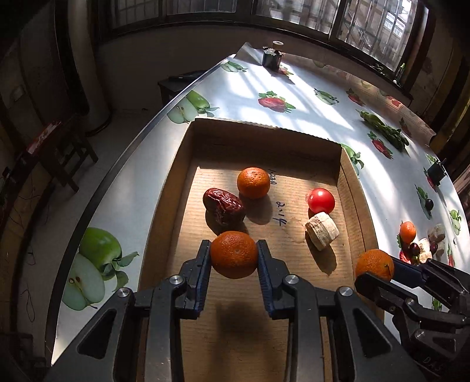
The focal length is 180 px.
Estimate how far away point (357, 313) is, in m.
0.051
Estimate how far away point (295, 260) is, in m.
0.158
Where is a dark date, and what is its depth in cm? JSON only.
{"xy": [226, 207], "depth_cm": 15.3}
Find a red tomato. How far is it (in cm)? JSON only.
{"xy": [320, 200], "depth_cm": 16.9}
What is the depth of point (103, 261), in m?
0.129
